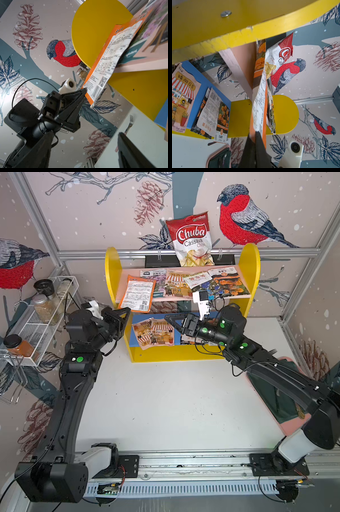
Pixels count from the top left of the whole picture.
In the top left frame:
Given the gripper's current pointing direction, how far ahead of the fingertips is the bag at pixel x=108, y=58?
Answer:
0.123 metres
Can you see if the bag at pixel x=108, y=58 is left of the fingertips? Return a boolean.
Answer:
false
